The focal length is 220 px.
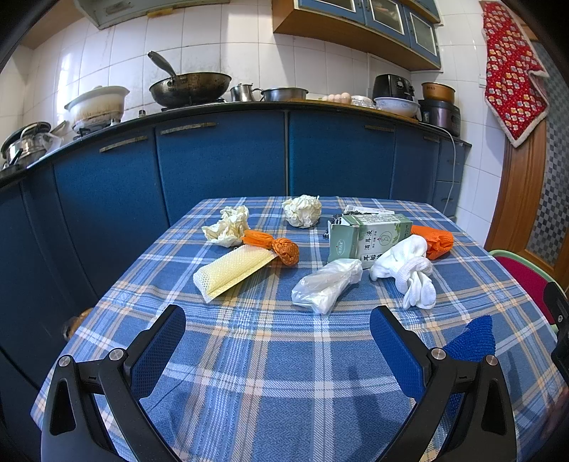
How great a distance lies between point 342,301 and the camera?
0.196 m

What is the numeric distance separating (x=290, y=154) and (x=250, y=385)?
0.617 metres

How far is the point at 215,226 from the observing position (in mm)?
280

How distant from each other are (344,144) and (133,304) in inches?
28.32

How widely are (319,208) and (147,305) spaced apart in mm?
267

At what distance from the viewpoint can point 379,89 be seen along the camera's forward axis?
2.885ft

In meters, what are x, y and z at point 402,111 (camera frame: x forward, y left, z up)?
(0.688, -0.510, 0.547)

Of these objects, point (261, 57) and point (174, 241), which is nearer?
point (174, 241)

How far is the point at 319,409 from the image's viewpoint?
0.352 ft

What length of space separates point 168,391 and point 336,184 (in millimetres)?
730

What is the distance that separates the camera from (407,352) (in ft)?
0.220

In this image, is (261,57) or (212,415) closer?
(212,415)

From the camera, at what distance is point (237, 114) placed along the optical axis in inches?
20.46

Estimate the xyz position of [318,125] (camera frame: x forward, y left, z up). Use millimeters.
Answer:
(605, -119, 362)

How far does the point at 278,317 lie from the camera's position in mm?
182

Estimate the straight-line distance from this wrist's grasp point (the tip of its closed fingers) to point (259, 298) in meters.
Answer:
0.080

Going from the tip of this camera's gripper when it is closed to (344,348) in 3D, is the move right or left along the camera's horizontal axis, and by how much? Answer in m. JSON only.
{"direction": "right", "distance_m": 0.050}

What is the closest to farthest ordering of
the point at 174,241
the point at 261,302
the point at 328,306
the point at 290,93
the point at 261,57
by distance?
the point at 328,306 → the point at 261,302 → the point at 174,241 → the point at 290,93 → the point at 261,57

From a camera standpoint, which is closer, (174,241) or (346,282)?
(346,282)

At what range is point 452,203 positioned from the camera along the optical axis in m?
1.055

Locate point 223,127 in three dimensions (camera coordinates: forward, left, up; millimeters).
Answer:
(524, 152, 312)

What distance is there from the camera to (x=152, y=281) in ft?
0.743

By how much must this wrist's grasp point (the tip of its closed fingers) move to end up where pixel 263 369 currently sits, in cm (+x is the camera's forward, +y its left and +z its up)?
(0.6, 1.1, -5.5)

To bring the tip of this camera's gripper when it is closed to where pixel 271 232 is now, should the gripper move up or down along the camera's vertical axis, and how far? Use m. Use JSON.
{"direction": "up", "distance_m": 0.050}

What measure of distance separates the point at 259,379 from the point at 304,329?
5.7 cm

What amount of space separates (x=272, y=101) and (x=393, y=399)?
65.8cm

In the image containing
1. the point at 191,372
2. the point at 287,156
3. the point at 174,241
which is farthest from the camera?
the point at 287,156
